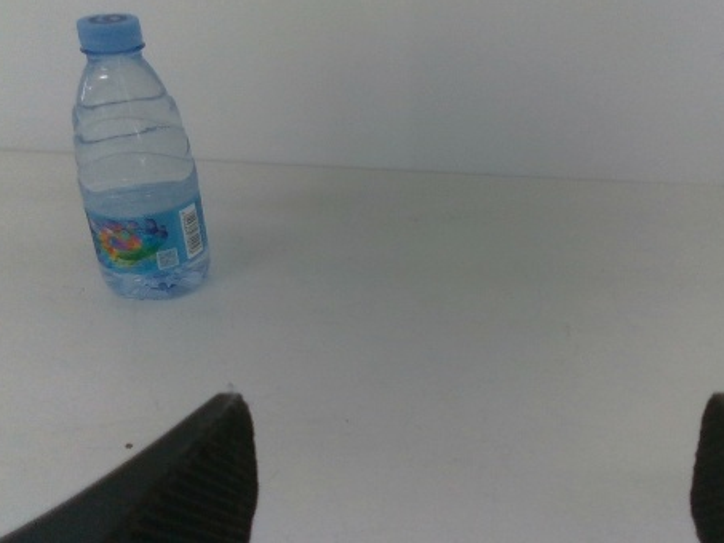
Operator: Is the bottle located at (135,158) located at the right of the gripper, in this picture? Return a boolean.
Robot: false
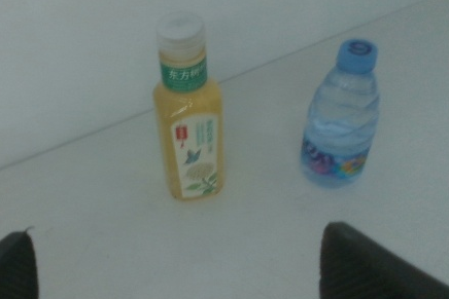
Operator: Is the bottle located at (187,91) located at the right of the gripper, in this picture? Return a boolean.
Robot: true
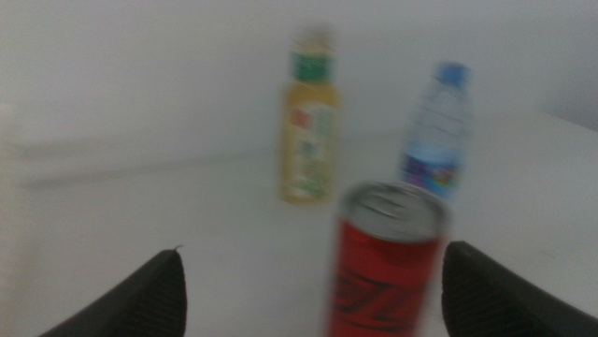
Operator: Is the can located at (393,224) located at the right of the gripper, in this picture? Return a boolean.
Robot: true
